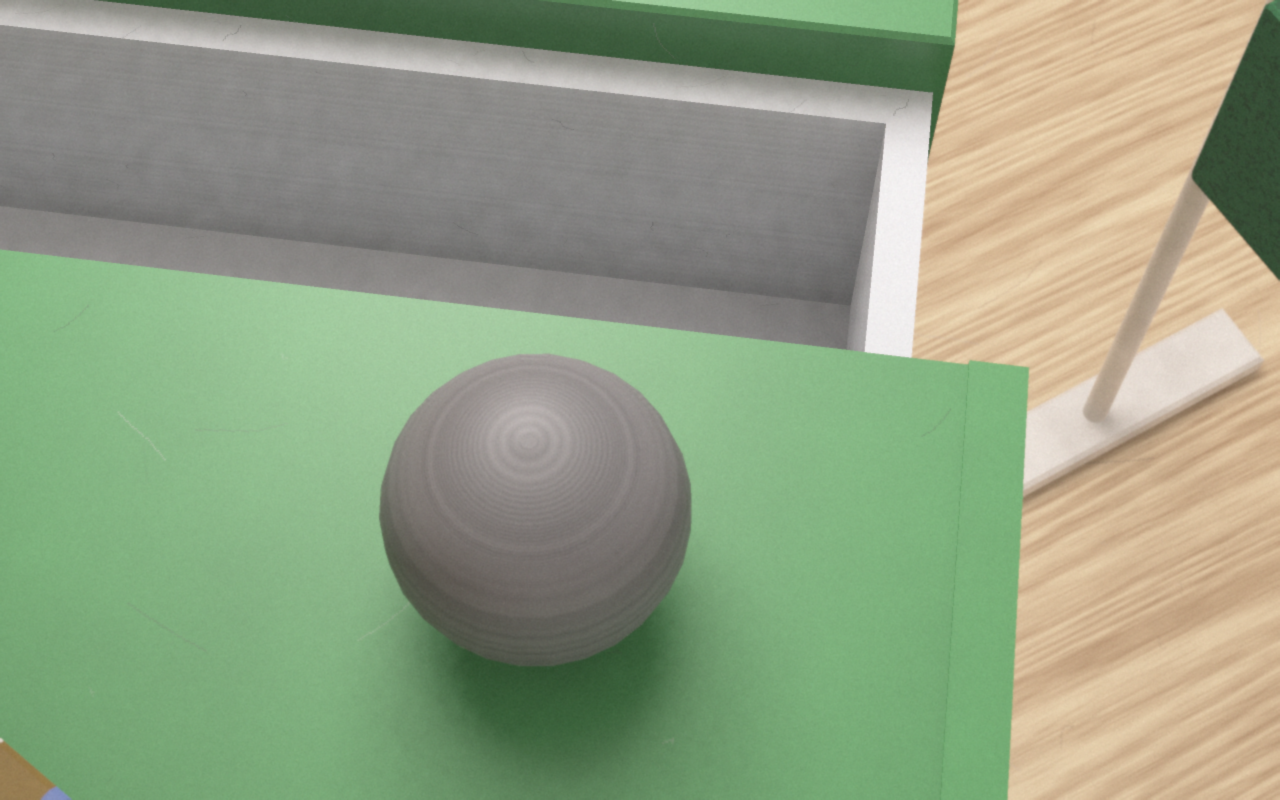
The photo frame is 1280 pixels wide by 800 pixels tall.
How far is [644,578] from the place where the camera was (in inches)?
10.04

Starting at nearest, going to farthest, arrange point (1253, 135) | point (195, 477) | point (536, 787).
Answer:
point (536, 787), point (195, 477), point (1253, 135)

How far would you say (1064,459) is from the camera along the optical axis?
82.5 centimetres

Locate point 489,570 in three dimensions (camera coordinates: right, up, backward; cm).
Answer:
(-1.9, -2.2, -24.8)

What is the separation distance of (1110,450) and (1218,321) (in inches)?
3.05

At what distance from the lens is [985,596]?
11.21 inches

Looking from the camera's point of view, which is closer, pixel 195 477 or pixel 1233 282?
pixel 195 477

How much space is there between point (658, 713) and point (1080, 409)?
59.0cm

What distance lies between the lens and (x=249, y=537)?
0.289 meters

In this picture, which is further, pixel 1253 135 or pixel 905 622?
pixel 1253 135

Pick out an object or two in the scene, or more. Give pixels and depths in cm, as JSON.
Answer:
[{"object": "ball", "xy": [535, 509], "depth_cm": 24.7}]

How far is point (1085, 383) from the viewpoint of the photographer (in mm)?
842

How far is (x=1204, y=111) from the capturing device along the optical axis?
3.023 feet

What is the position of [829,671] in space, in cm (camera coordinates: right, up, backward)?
(2.7, -3.9, -28.0)

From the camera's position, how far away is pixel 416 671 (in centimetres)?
28.0

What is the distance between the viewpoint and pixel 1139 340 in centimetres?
76.9

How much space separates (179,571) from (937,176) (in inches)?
26.13

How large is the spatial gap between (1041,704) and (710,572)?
53.3cm
